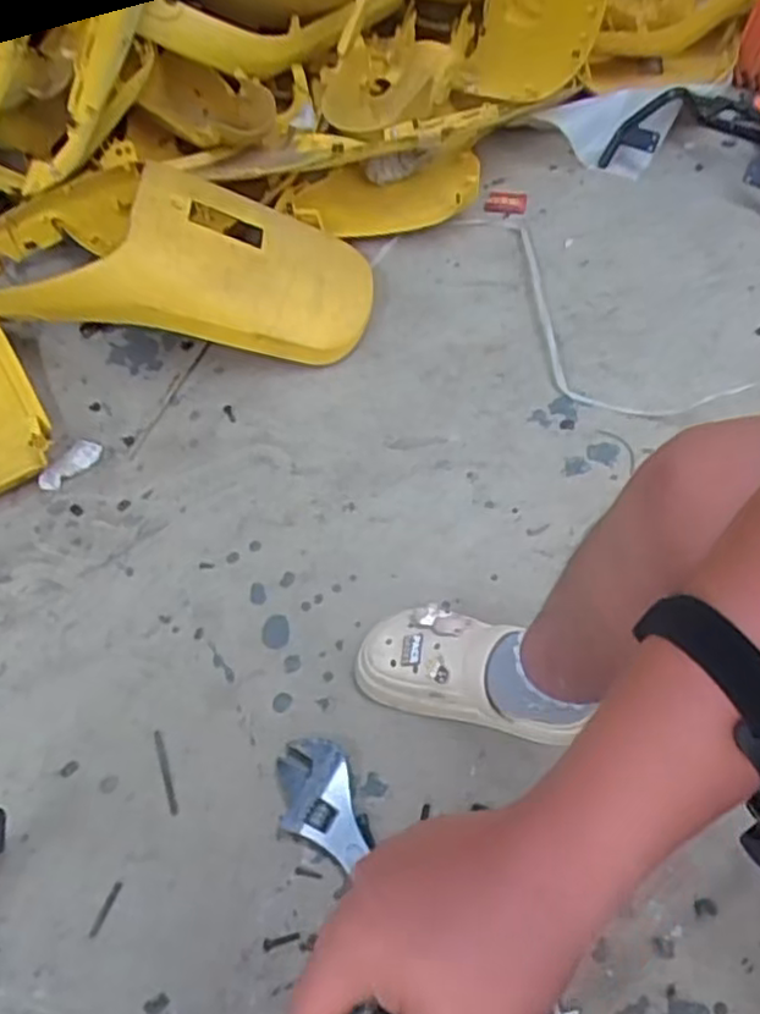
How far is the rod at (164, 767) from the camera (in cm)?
84.7
